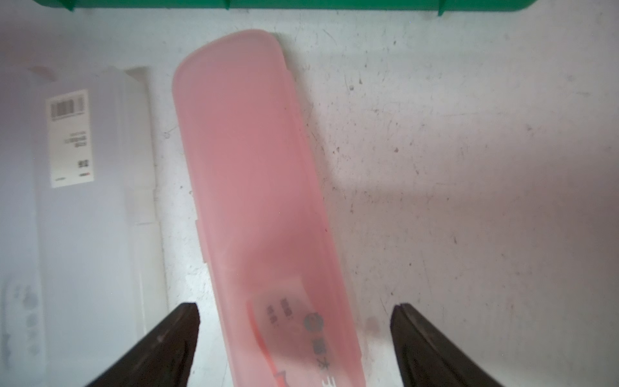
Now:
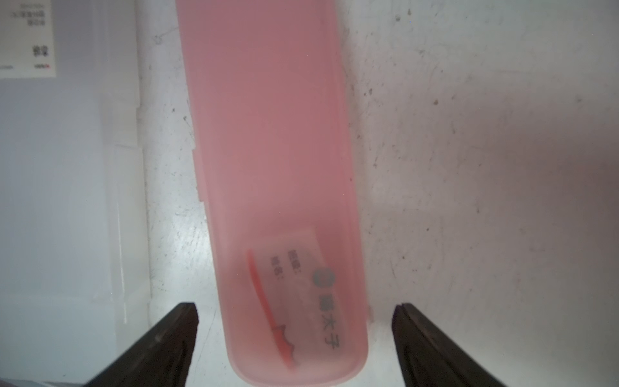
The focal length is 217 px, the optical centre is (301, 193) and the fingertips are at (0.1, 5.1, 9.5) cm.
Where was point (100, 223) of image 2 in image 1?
[124, 292]
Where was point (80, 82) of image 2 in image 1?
[110, 181]
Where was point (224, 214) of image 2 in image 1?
[226, 270]
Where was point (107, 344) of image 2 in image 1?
out of view
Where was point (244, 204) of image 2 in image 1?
[242, 260]
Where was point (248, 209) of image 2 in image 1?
[246, 264]
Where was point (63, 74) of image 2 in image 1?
[99, 177]
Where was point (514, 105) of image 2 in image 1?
[468, 142]
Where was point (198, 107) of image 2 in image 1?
[198, 186]
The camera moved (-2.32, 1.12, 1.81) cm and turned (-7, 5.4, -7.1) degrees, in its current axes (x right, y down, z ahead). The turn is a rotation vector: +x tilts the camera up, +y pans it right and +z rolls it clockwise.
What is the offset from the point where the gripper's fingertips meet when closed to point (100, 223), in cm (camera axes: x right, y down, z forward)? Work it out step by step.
In image 1: (124, 292)
Lens distortion: small, but non-square pixels can throw off triangulation
Estimated depth ~ 11.0 cm
Right of the camera = (x - centre x) * depth / focal length = (100 - 301) * 11.0 / 217 = -10.2 cm
Down from the camera = (y - centre y) * depth / focal length = (223 - 193) * 11.0 / 217 = 1.5 cm
Offset = (right, down, depth) - fingertips = (-10.2, 1.5, 11.0) - (0.1, 5.1, 9.5) = (-10.3, -3.6, 1.5) cm
Between the fingers? no
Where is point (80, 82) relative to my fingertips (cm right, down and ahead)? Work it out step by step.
In image 1: (110, 181)
Lens distortion: small, but non-square pixels can throw off triangulation
Estimated depth ~ 10.5 cm
Right of the camera ~ -10.7 cm
Down from the camera ~ -5.0 cm
Offset = (right, down, depth) - fingertips = (-10.7, -5.0, 10.5) - (0.1, 5.1, 9.5) = (-10.8, -10.1, 1.0) cm
Between the fingers? no
